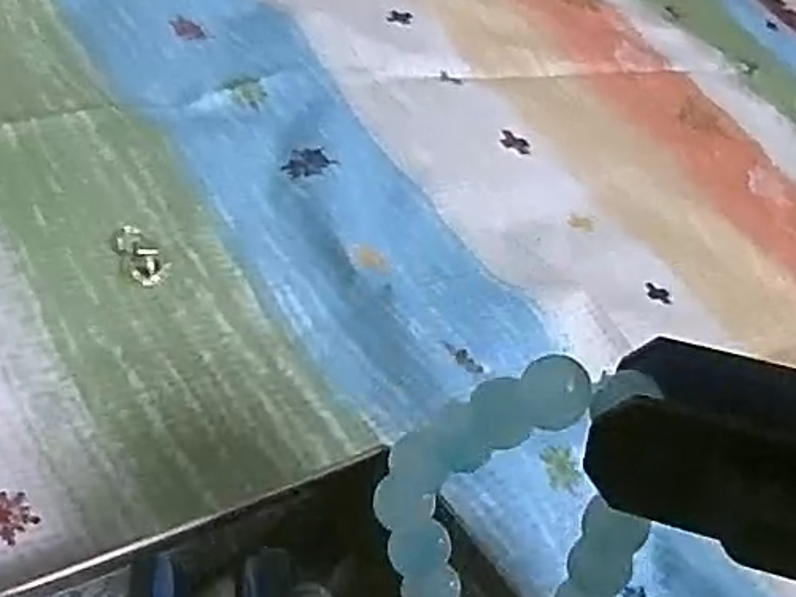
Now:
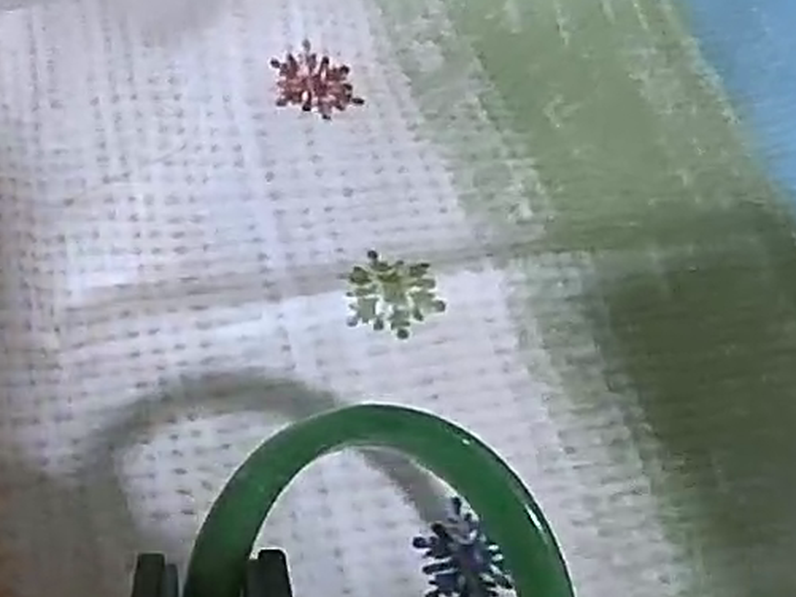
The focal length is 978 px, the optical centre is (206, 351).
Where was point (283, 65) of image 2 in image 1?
out of view
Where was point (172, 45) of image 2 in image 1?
out of view
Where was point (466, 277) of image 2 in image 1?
out of view
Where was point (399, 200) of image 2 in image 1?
out of view
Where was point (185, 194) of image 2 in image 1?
out of view
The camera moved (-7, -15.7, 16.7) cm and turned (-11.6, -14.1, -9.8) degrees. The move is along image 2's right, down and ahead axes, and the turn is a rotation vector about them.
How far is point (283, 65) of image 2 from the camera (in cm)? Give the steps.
Match in image 1: out of view, so can't triangulate
Depth: about 22.8 cm
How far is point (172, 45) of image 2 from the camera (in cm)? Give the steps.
Match in image 1: out of view, so can't triangulate
Depth: about 22.5 cm
